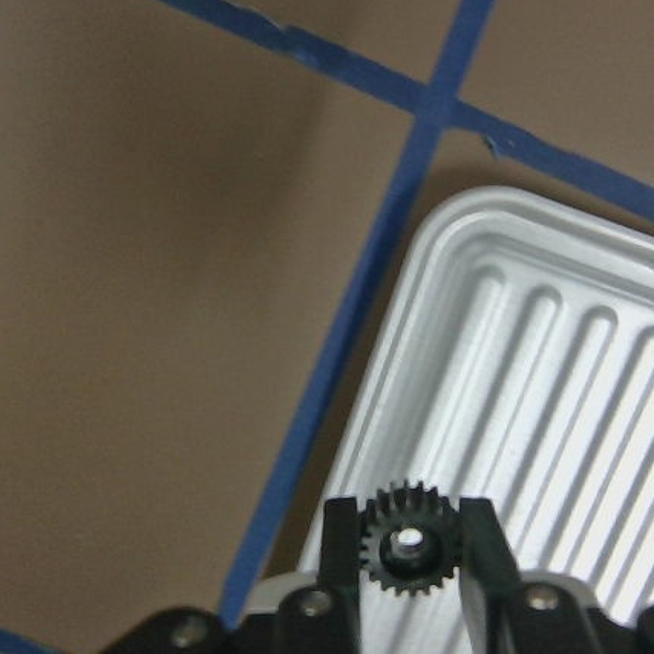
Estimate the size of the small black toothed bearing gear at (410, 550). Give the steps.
Real size ≈ 2.1 cm
Edges: (410, 486), (410, 595)
Size in the image = 595 − 486 = 109 px
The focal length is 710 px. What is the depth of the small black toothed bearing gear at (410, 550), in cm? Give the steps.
Depth = focal length × real size ÷ size in the image = 710 × 2.1 ÷ 109 = 13.7 cm
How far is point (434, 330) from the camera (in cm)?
24.7
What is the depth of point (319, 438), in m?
0.26
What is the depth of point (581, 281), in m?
0.25
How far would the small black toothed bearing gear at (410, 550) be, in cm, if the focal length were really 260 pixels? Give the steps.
Depth = focal length × real size ÷ size in the image = 260 × 2.1 ÷ 109 = 5.0 cm
